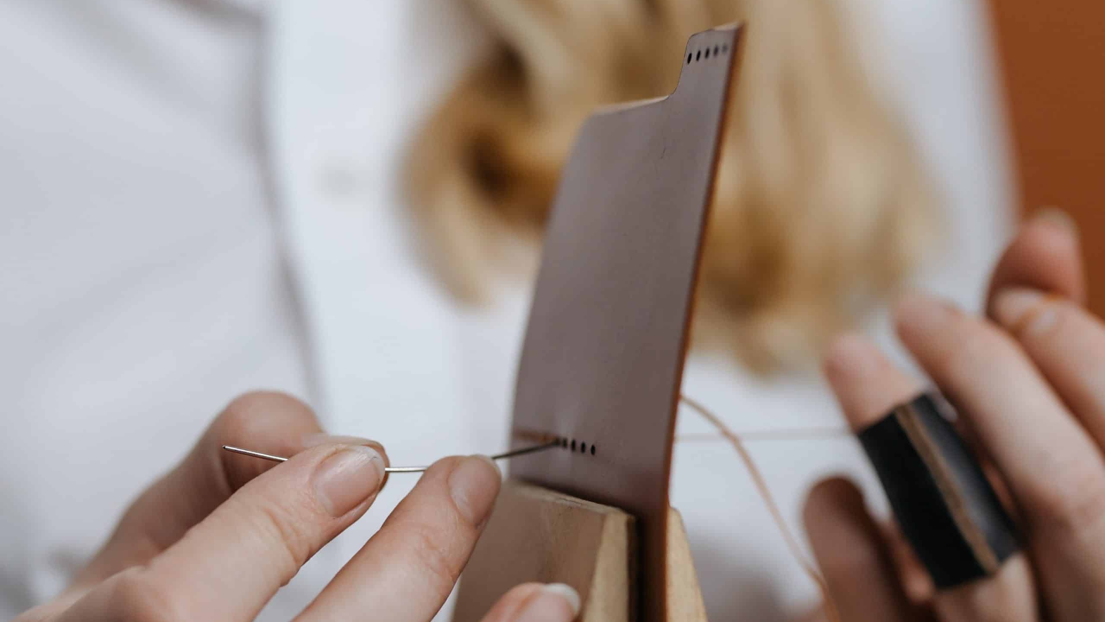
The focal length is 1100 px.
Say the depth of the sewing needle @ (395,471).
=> ~161 mm
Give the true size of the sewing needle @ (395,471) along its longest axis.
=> ~50 mm
